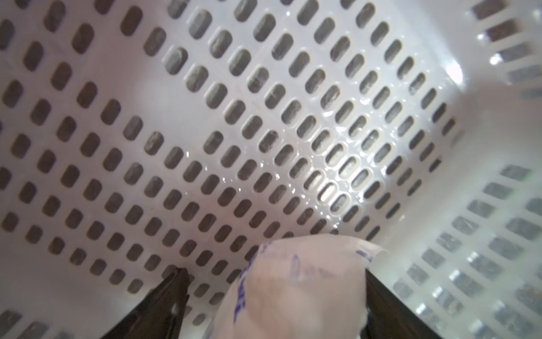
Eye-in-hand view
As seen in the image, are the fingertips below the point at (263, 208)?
Yes.
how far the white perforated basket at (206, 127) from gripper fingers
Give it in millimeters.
73 millimeters, roughly.
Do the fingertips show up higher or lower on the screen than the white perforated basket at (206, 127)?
In the photo, the fingertips appear lower than the white perforated basket at (206, 127).
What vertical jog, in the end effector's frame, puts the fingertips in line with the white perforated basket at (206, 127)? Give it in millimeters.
Move 66 millimeters up.
